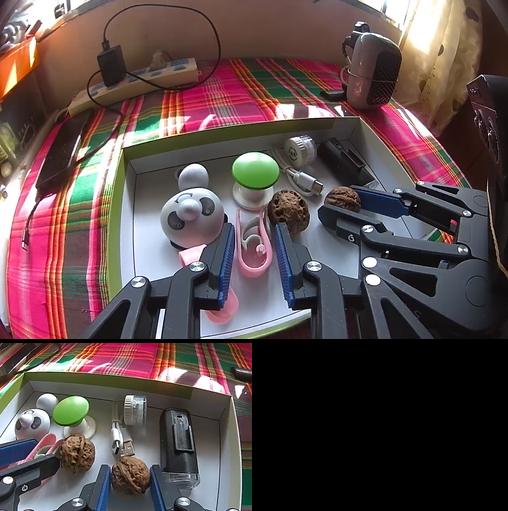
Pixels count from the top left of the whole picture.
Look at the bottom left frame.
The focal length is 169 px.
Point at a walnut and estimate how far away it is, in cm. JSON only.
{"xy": [129, 477], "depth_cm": 10.5}
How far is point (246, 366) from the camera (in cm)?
22.5
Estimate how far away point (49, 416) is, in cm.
16.5
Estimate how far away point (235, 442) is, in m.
0.105
